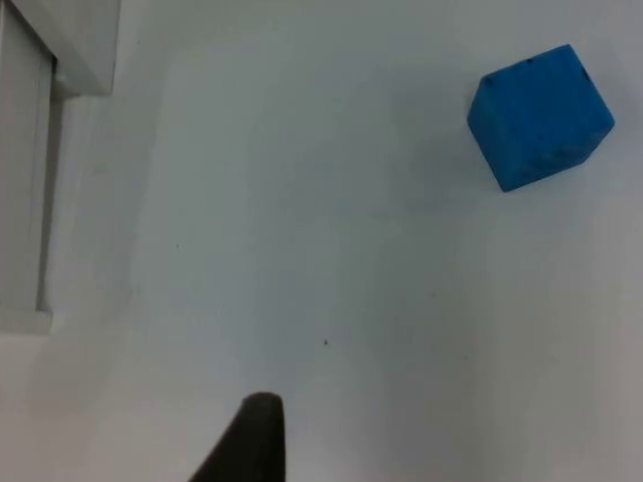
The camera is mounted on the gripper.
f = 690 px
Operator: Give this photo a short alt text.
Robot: Blue block on a pale surface
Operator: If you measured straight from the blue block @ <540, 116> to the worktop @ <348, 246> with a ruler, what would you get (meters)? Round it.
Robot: The blue block @ <540, 116> and the worktop @ <348, 246> are 0.12 m apart.
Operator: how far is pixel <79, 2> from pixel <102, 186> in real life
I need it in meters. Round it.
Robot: Straight-line distance, pixel <102, 186> to pixel <79, 2>: 0.10 m.
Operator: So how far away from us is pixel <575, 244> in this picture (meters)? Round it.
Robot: From the viewpoint of this photo, pixel <575, 244> is 0.38 m away.
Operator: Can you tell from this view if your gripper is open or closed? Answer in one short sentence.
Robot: No, only one dark finger-like shape shows at the bottom edge, so I can't tell.
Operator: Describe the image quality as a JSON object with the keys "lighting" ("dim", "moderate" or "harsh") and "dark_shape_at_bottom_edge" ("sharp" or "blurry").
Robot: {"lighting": "moderate", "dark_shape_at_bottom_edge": "blurry"}
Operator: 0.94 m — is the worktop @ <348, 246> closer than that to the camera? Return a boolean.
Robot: True
